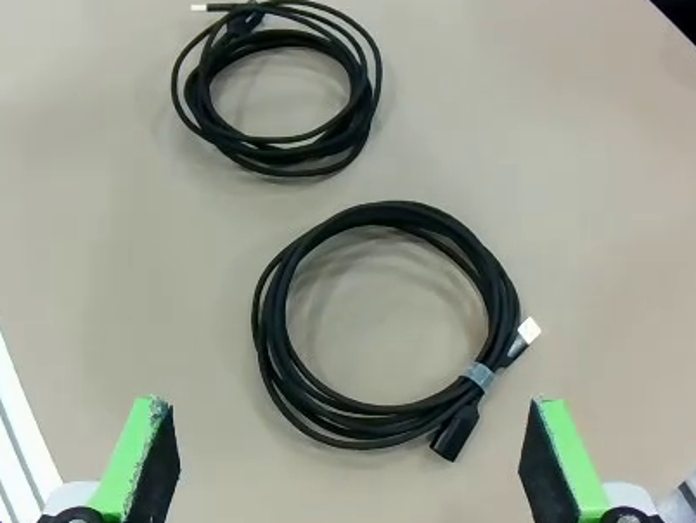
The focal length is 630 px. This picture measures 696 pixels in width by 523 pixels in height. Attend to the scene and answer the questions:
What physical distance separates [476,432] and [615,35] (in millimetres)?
357

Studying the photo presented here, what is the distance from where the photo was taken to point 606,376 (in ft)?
1.202

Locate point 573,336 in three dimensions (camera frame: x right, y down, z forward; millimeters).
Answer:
(143, 48, 376)

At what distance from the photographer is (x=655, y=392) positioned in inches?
14.28

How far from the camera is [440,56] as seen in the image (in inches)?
18.08

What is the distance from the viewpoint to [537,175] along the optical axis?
420 millimetres

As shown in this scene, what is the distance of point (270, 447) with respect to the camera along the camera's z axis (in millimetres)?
341

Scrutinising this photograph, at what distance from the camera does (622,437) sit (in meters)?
0.351

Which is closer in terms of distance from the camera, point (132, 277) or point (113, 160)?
point (132, 277)

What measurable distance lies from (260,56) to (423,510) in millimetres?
337

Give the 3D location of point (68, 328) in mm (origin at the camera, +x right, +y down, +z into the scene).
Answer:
(-174, 42, 363)

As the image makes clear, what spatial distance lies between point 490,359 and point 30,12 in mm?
468

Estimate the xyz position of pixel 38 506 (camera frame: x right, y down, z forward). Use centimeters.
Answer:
(-25.4, 20.4, 44.7)

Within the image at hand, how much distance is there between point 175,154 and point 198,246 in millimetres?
73

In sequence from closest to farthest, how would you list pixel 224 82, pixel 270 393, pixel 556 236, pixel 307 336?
pixel 270 393
pixel 307 336
pixel 556 236
pixel 224 82

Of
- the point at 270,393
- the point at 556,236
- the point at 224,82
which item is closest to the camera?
the point at 270,393

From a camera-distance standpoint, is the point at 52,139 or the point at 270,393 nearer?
the point at 270,393

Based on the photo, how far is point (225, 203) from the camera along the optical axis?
40.2cm

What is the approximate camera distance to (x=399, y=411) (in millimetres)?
337

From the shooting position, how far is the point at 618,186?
421mm

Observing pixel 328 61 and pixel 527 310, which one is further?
pixel 328 61

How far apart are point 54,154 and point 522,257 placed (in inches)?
13.10

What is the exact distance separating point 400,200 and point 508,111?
0.372ft
